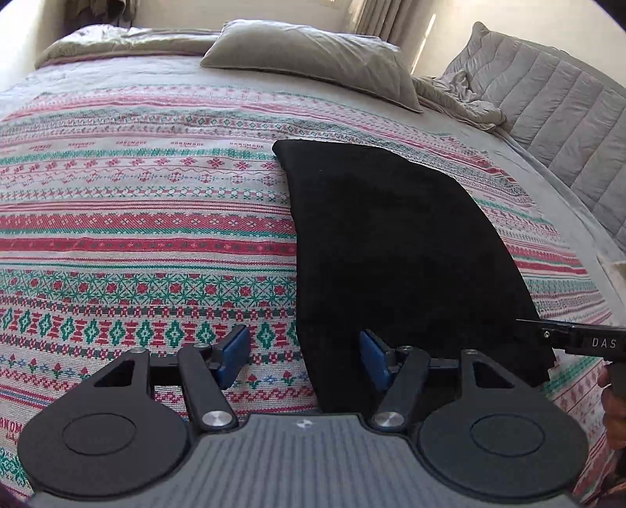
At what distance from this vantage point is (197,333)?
15.7 cm

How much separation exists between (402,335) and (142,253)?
0.591 feet

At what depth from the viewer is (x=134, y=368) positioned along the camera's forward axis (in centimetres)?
7.7

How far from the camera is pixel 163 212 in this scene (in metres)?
0.220

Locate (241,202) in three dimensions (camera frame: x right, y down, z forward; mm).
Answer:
(-56, -58, 250)

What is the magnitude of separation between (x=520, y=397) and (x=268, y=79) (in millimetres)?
762

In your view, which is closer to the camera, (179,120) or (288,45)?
(179,120)

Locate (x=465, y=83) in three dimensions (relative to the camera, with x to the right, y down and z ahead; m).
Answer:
(0.808, -0.939, 1.101)

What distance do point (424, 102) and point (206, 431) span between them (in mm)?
1210

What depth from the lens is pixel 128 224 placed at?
20.1 cm

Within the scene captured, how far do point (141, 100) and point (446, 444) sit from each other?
1.817 feet

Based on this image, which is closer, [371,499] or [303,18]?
[371,499]

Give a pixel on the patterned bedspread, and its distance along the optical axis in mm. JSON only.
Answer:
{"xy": [137, 219], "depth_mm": 208}

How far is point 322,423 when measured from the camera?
0.193 feet

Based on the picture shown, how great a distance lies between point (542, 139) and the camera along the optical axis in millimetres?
810

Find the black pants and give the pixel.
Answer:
[399, 250]

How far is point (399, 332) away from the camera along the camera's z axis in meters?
0.163

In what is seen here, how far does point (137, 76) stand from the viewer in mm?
478

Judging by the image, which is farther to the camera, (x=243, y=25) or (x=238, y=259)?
(x=243, y=25)
